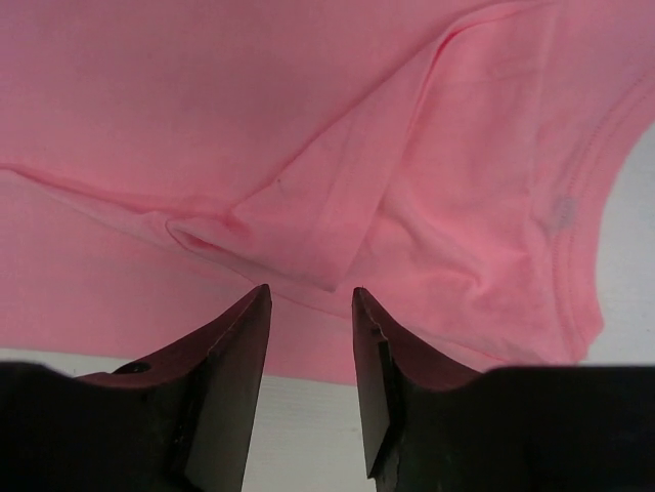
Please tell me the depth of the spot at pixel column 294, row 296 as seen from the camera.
8.3 inches.
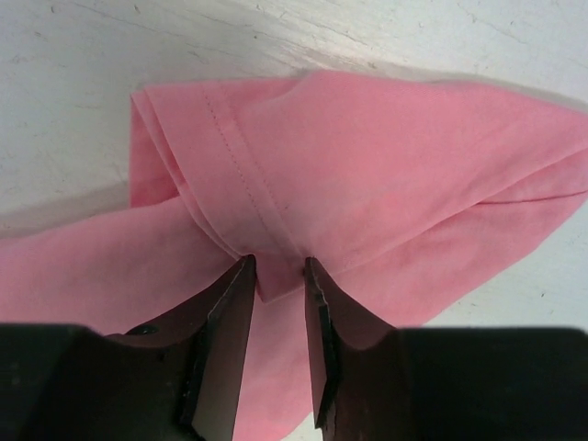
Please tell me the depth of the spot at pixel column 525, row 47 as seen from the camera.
5.6 inches.
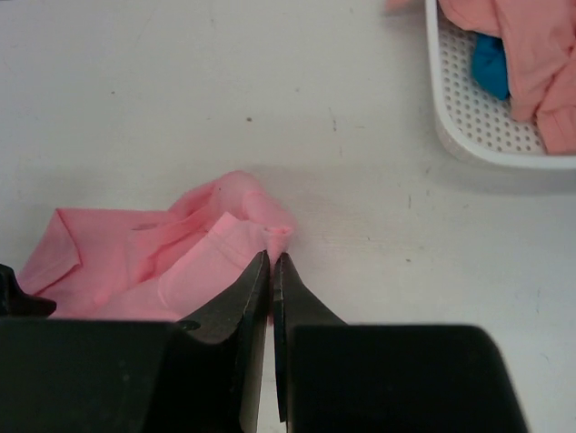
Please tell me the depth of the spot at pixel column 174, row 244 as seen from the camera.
17.6 inches.
